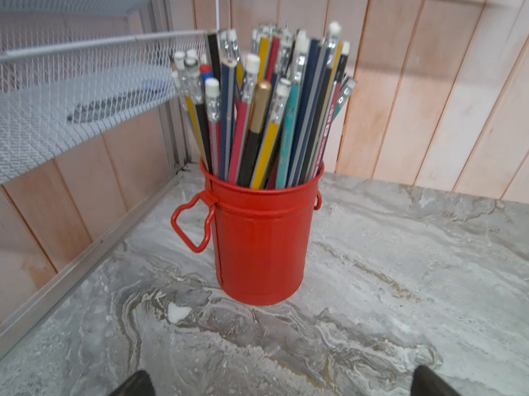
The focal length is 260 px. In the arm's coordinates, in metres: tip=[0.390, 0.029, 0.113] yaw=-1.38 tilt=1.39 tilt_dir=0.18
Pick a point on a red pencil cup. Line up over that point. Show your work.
Red pencil cup: pixel (258, 242)
Going straight down, the gripper lands: below the picture
Error right in the picture ≈ -0.016 m
Error up in the picture ≈ 0.106 m
Picture right, in the arm's axes = (cos(yaw), sin(yaw)) = (cos(-1.38), sin(-1.38)) = (0.190, -0.982)
Picture up, in the arm's axes = (-sin(yaw), cos(yaw)) = (0.982, 0.190)
Move = error right × picture right + error up × picture up = -0.016 × (0.190, -0.982) + 0.106 × (0.982, 0.190) = (0.101, 0.036) m
New position = tip + move = (0.390, 0.029) + (0.101, 0.036) = (0.491, 0.065) m
Length of the move = √(0.101² + 0.036²) = 0.107 m
Already lined up (within 0.02 m)? 0.107 ≥ 0.02, so no
